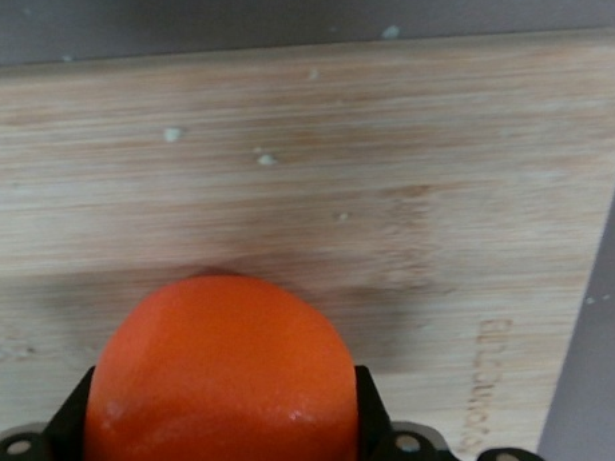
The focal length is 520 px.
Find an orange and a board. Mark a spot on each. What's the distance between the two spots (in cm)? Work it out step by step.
Orange: pixel (222, 402), depth ~ 11.1 cm
Board: pixel (421, 186), depth ~ 13.6 cm
Difference across the image ~ 6.9 cm
Depth difference = 13.6 - 11.1 = 2.5 cm
Total distance = sqrt(difference across the image**2 + depth difference**2) = sqrt(6.9**2 + 2.5**2) = 7.3 cm
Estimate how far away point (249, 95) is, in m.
0.125
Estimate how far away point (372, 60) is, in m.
0.122
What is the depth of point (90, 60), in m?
0.131
